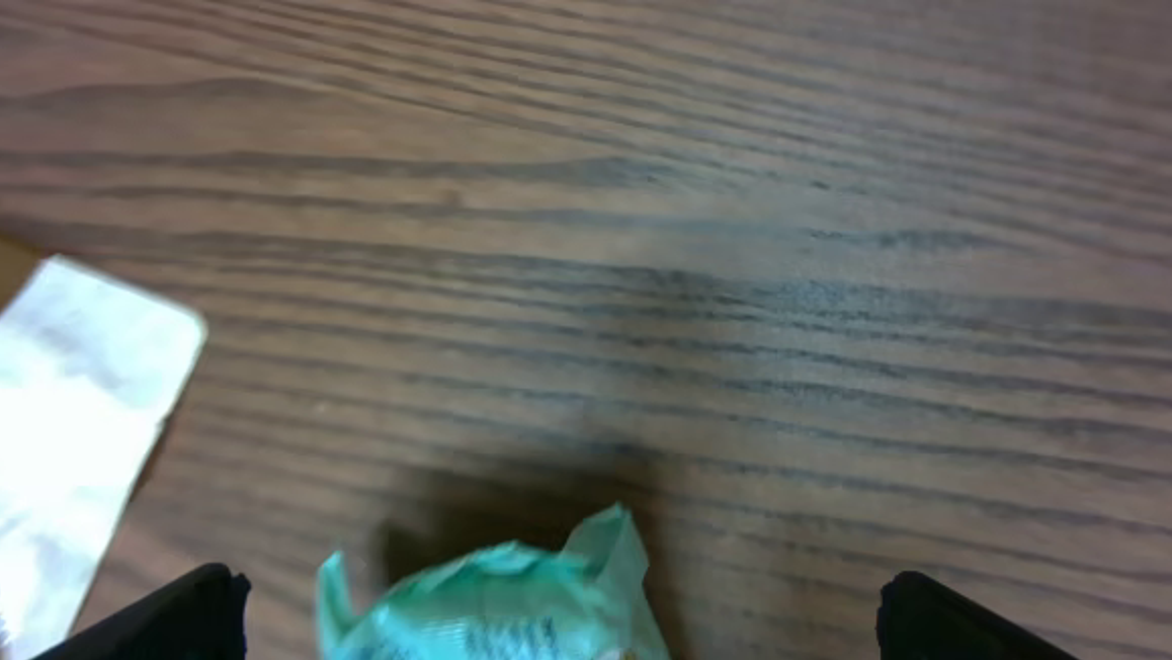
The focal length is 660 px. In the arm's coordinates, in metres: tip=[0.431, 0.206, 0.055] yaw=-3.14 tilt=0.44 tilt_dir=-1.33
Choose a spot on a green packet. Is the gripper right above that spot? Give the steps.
Green packet: at (509, 640)
Going straight down, the gripper lands at: (599, 532)
Gap right in the picture ≈ -0.014 m
Gap up in the picture ≈ -0.016 m
Picture right, in the arm's axes = (cos(yaw), sin(yaw)) = (cos(-3.14), sin(-3.14)) = (-1.000, -0.002)
Picture up, in the arm's axes = (-sin(yaw), cos(yaw)) = (0.002, -1.000)
Move = gap right × picture right + gap up × picture up = -0.014 × (-1.000, -0.002) + (-0.016) × (0.002, -1.000) = (0.014, 0.016) m
Goal = tip + move = (0.431, 0.206) + (0.014, 0.016) = (0.445, 0.222) m
Length of the move = √(0.014² + 0.016²) = 0.021 m
Lined up (within 0.02 m)? 0.021 ≥ 0.02, so no
